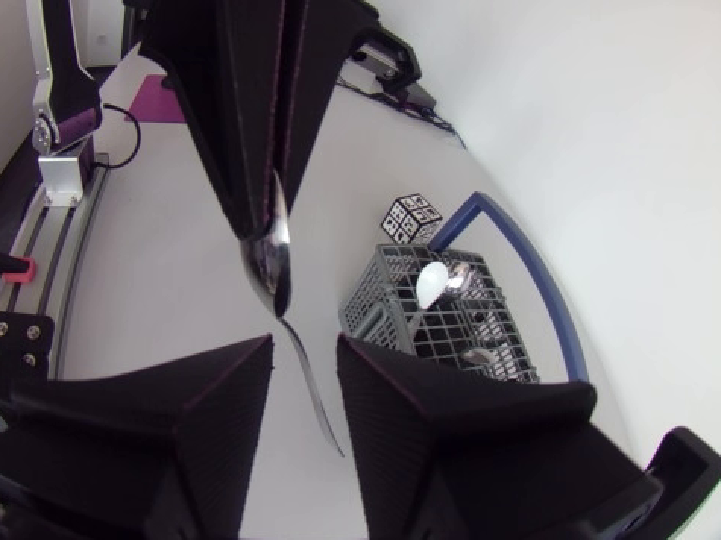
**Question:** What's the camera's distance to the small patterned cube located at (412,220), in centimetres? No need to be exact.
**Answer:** 51cm

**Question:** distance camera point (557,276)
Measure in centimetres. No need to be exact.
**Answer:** 72cm

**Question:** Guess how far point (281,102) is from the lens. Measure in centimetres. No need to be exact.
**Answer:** 8cm

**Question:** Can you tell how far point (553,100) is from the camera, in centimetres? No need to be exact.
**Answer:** 69cm

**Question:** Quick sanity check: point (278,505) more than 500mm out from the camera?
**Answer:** nope

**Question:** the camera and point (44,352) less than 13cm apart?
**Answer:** nope

